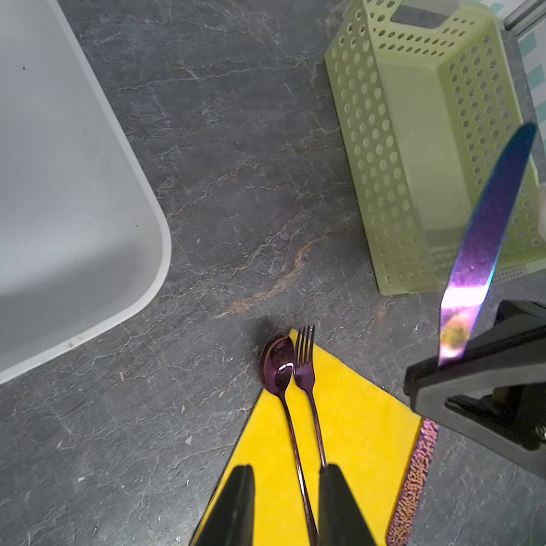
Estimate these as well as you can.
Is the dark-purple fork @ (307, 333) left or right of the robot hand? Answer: Right.
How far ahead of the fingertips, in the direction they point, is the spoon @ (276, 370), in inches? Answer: Around 7.0 in.
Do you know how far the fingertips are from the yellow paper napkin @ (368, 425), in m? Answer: Around 0.285 m.
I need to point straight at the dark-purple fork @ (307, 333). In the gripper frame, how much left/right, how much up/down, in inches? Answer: Right by 1.0 in; down by 3.9 in.
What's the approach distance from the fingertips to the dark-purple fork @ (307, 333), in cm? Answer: Around 22.2 cm.
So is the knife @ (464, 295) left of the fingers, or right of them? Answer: Right.
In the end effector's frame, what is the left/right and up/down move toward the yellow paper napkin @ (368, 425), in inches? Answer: Right by 3.5 in; down by 7.4 in.
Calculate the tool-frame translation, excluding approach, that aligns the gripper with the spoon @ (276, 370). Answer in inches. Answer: Left by 0.2 in; down by 4.1 in.
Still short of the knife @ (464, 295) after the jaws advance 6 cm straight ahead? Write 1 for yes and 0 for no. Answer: 1
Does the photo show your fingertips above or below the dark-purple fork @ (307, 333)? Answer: Below.
